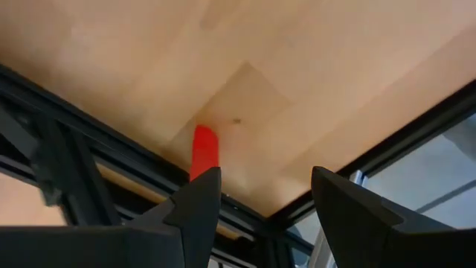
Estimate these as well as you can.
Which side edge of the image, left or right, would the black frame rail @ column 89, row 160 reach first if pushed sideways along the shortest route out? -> left
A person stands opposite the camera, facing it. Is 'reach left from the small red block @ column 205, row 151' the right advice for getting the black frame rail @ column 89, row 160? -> no
